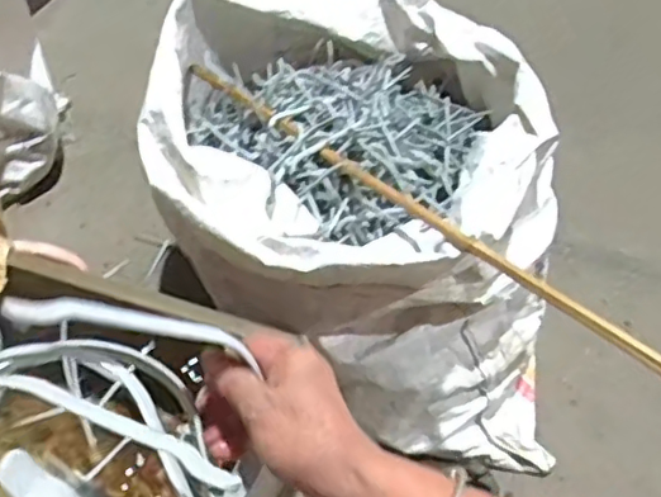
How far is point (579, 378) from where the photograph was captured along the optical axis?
1.076 meters

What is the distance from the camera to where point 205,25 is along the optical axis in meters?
1.030

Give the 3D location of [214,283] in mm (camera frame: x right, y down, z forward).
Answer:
(-146, 44, 918)

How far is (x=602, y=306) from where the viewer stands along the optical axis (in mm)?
1215

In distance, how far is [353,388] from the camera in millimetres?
895

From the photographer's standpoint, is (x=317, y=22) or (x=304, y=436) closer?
(x=304, y=436)

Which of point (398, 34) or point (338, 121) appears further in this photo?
point (398, 34)

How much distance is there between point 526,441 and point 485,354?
15.3 cm

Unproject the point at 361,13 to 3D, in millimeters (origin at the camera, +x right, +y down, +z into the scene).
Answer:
(44, -335, 1048)

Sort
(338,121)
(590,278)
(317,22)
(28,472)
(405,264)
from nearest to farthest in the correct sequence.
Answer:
(28,472)
(405,264)
(338,121)
(317,22)
(590,278)

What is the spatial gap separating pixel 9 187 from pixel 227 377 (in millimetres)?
1003

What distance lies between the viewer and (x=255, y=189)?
847 millimetres

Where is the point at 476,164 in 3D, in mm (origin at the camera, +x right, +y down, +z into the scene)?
(176, -101, 882)

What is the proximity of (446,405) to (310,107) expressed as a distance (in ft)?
1.404

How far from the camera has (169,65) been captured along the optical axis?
881 mm

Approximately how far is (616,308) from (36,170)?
1025 millimetres

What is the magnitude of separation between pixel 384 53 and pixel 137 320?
78.1cm

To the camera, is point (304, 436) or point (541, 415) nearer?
point (304, 436)

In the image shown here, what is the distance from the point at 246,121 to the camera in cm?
99.9

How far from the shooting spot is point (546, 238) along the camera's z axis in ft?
3.282

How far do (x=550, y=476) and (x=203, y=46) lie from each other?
768 mm

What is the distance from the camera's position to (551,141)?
2.955 ft

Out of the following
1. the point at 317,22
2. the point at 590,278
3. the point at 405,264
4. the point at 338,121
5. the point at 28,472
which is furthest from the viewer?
the point at 590,278
